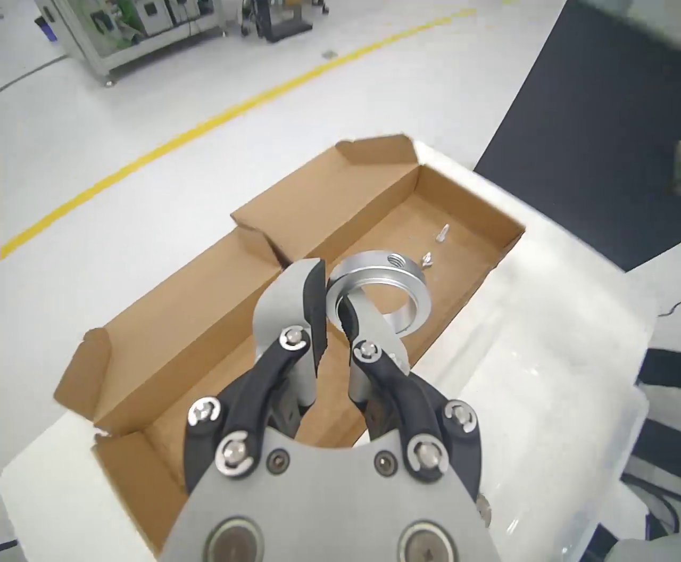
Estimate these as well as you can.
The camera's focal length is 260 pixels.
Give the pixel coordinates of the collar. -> column 414, row 306
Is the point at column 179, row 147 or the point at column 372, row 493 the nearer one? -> point at column 372, row 493
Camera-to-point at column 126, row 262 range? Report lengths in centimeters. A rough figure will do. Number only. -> 125
